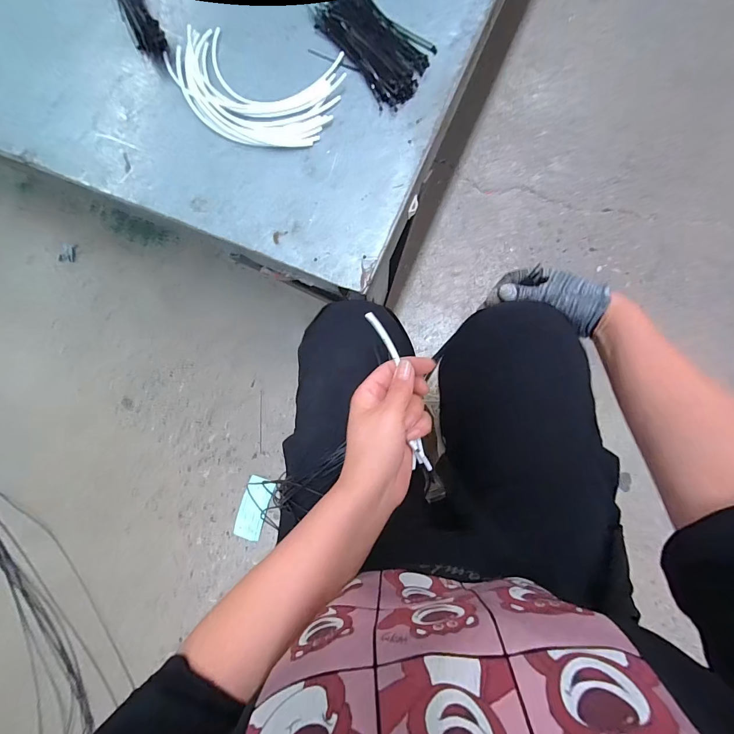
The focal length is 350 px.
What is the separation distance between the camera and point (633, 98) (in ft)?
2.58

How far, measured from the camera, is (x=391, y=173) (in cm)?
41.5

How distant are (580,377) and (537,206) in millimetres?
612

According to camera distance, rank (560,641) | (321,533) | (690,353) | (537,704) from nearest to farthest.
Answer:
(537,704) → (560,641) → (321,533) → (690,353)

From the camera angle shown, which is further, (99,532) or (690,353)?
(99,532)

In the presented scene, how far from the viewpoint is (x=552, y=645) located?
18.2 centimetres

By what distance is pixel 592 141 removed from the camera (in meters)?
0.79

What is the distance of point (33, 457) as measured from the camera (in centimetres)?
84.9

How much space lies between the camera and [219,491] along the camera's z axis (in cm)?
82.7

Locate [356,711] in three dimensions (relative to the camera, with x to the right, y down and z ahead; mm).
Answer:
(-5, 160, 164)

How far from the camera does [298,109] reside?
1.408 feet

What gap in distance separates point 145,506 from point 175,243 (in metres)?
0.64

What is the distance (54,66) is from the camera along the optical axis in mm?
478

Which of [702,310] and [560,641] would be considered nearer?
[560,641]

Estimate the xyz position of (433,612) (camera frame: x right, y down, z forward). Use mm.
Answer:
(41, 151, 218)

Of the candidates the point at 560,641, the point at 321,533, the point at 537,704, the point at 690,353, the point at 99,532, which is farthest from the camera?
the point at 99,532

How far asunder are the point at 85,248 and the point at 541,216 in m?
1.12

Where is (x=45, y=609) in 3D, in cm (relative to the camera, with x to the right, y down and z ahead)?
(-74.4, 56.0, 81.8)

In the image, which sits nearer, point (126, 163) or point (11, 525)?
point (126, 163)

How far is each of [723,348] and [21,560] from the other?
167.8cm

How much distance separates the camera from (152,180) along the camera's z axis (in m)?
0.44

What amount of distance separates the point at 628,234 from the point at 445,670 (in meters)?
0.94

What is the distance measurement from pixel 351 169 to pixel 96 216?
0.82 metres
